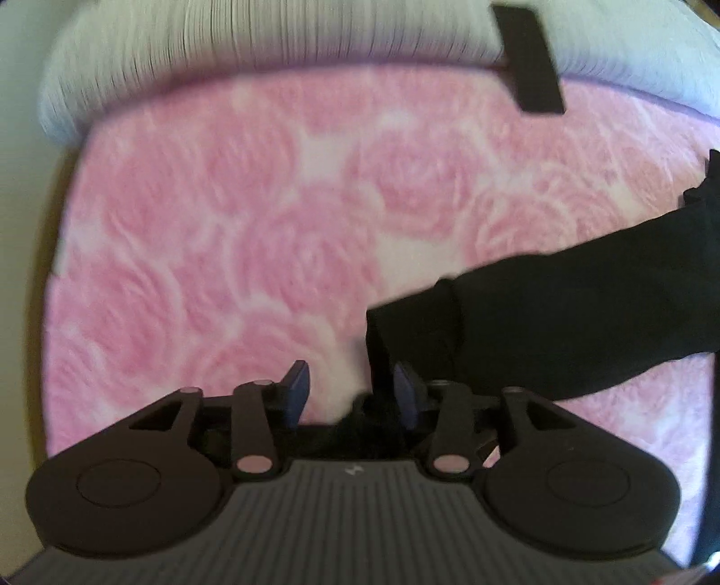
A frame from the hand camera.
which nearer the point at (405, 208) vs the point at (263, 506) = The point at (263, 506)
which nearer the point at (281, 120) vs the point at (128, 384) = The point at (128, 384)
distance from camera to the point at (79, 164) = 0.329 m
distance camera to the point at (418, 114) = 0.337 m
